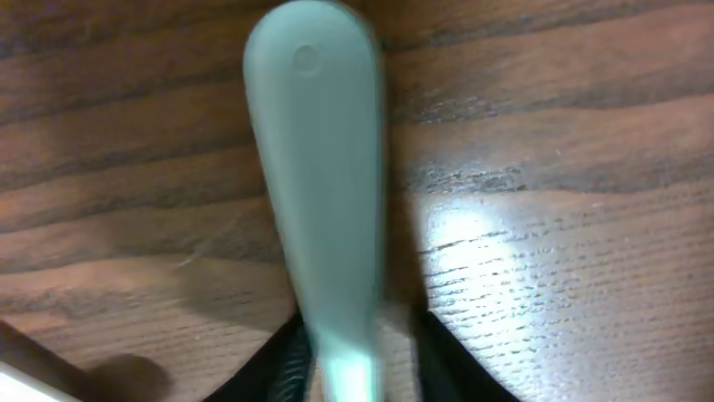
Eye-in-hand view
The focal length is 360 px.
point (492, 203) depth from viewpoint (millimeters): 81
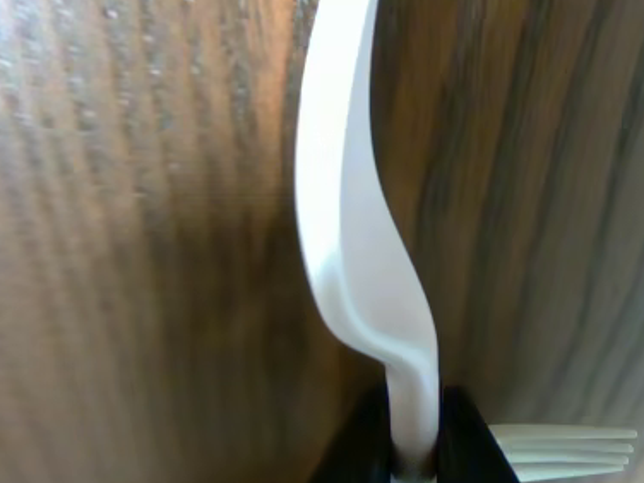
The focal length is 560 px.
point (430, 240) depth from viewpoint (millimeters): 81
